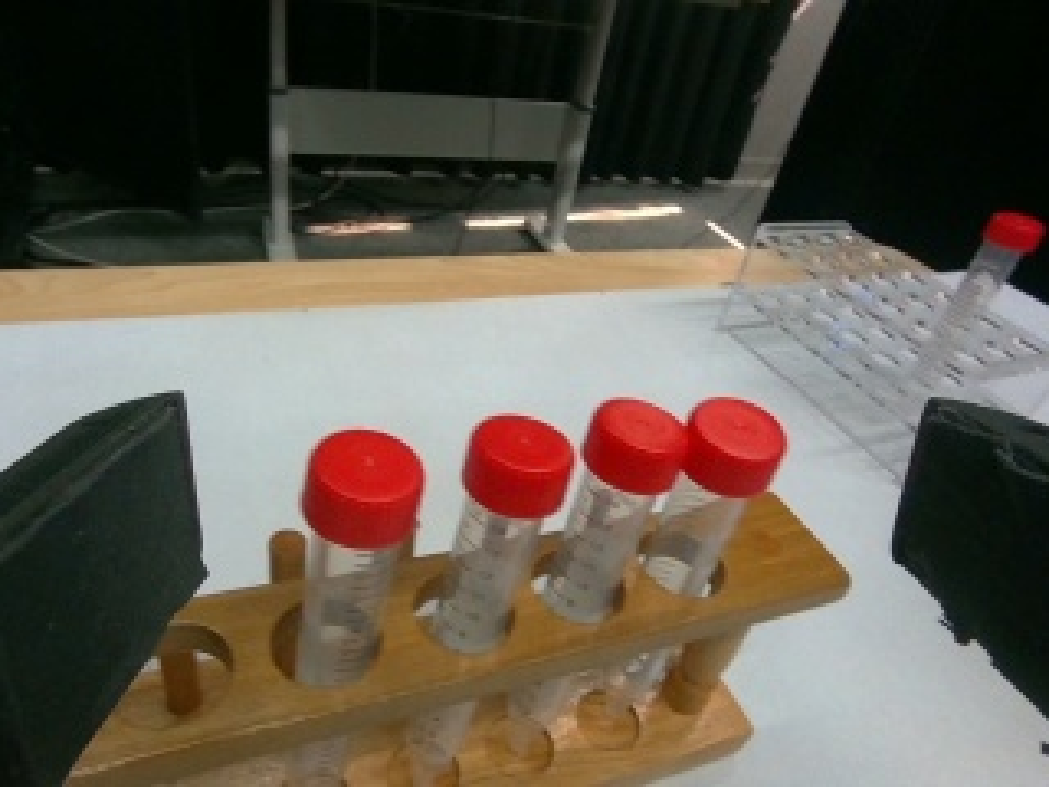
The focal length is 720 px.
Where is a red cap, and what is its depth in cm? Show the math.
Location: (365, 477)
Endpoints: (306, 488), (421, 488)
Span in pixels = 421 - 306 = 115 px
Physical span ≈ 2.0 cm
Depth = focal length · physical span / span in pixels = 720 · 2.0 / 115 = 12.5 cm
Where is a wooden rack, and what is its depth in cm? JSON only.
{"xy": [214, 713], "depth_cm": 13.3}
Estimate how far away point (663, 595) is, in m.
0.172
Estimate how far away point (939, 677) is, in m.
0.271
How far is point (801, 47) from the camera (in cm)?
246.5
